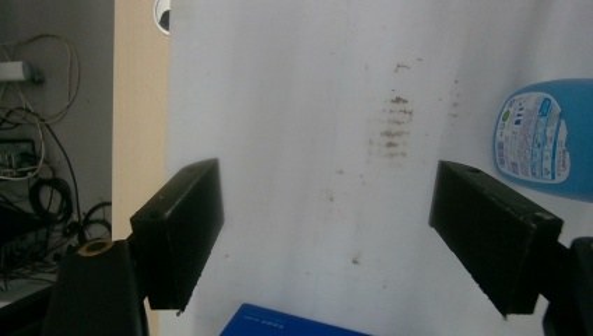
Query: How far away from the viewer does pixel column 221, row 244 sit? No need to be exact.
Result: Around 37 centimetres.
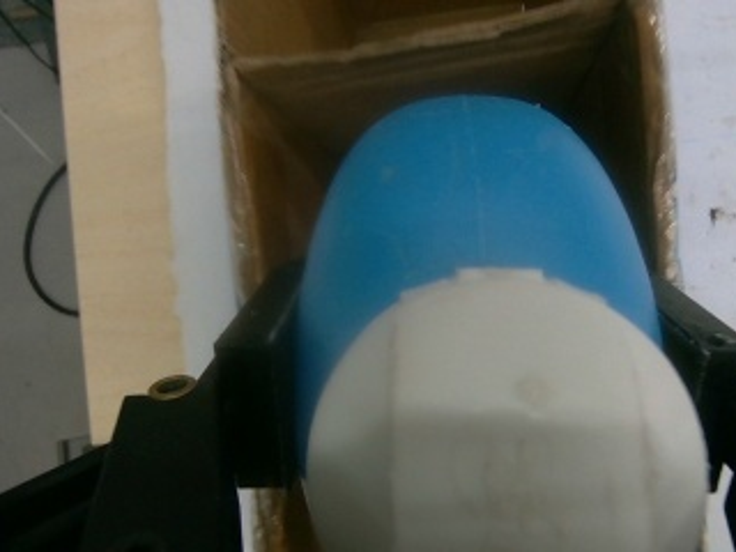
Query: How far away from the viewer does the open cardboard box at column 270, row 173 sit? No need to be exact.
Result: Around 13 centimetres.
